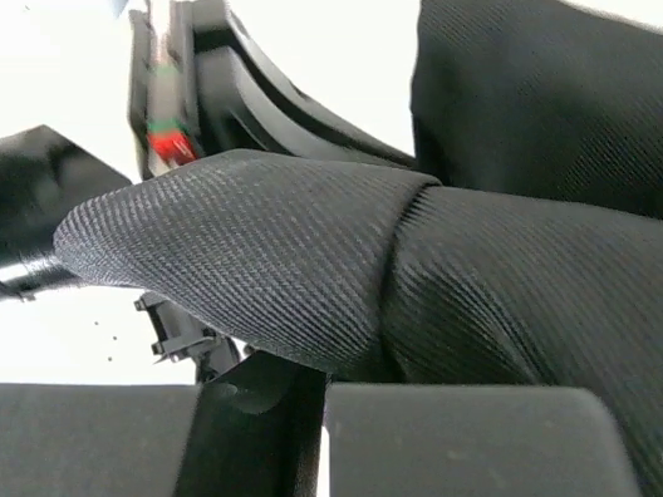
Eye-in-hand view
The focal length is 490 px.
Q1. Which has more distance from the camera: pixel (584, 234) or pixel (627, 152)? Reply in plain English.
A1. That would be pixel (627, 152).

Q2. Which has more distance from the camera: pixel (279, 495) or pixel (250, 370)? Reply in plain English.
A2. That would be pixel (250, 370).

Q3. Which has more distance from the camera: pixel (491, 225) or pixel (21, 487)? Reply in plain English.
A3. That would be pixel (491, 225).

